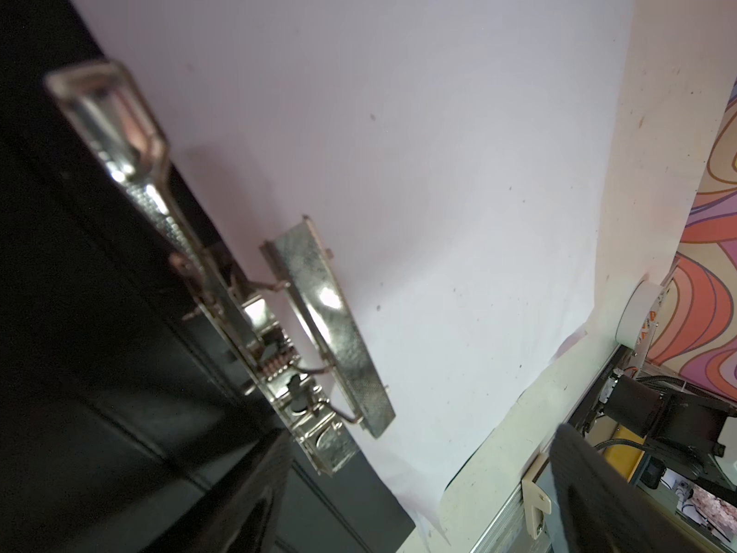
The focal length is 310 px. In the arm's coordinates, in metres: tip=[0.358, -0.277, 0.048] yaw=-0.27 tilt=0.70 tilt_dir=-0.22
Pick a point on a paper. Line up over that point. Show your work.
Paper: at (418, 123)
Spot straight below the gripper: (389, 424)
Gap right in the image ~ 0.027 m
Gap up in the image ~ 0.084 m
Image right, in the arm's axes = (cos(yaw), sin(yaw)) = (cos(-0.27), sin(-0.27)) = (0.964, -0.267)
Image up, in the arm's axes = (-sin(yaw), cos(yaw)) = (0.267, 0.964)
Move = gap right * image right + gap up * image up = 0.027 * (0.964, -0.267) + 0.084 * (0.267, 0.964) = (0.048, 0.074) m
New position = tip + move = (0.358, -0.277) + (0.048, 0.074) = (0.406, -0.203) m
Length of the move = sqrt(0.048**2 + 0.074**2) = 0.088 m
Already lined up (within 0.02 m)? 0.088 >= 0.02, so no
